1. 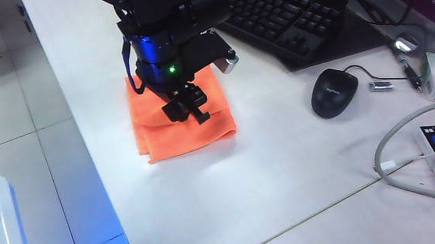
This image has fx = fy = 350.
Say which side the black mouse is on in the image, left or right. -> right
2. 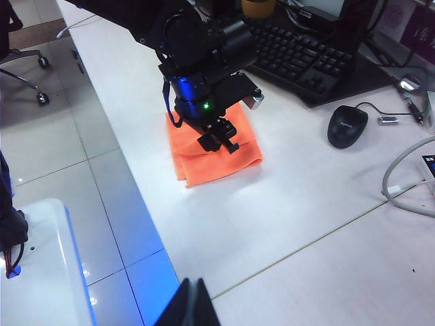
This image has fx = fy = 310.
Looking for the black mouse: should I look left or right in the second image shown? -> right
